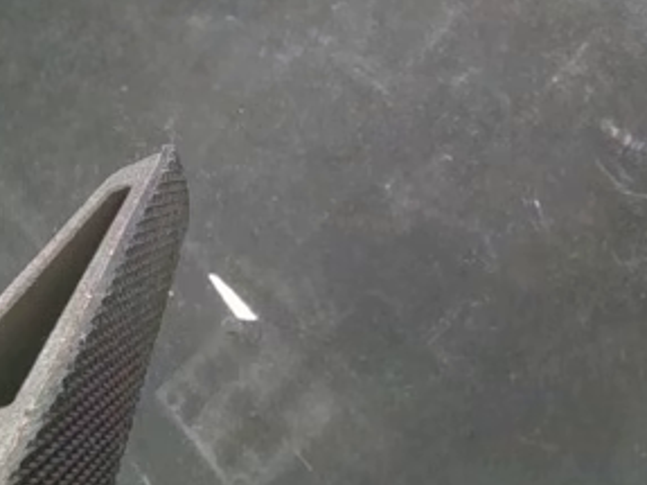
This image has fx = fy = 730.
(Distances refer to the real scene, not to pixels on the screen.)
<question>How distant is the point at (226, 477) from the point at (355, 109)? Roughly is fine. Tell me briefly.</question>
<answer>Roughly 13 centimeters in a straight line.</answer>
<question>Can you tell me whether the point at (41, 68) or the point at (355, 109) is closer to the camera? Tell me briefly.</question>
<answer>The point at (355, 109), it seems.</answer>
<question>The point at (199, 102) is it farther from camera than the point at (621, 12)? True or false?</question>
<answer>True.</answer>
